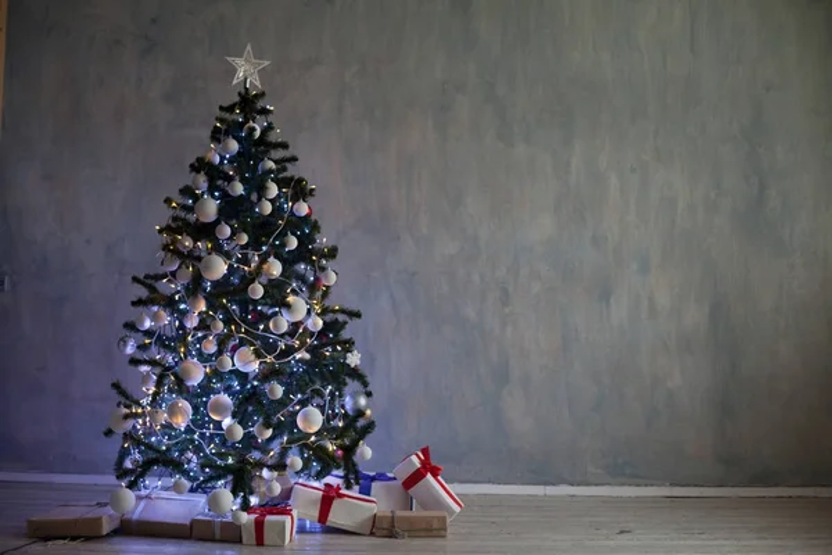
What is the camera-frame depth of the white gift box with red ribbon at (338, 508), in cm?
302.9
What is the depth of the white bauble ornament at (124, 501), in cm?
280.3
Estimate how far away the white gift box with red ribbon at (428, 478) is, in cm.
317.4
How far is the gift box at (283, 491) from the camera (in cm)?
316.5
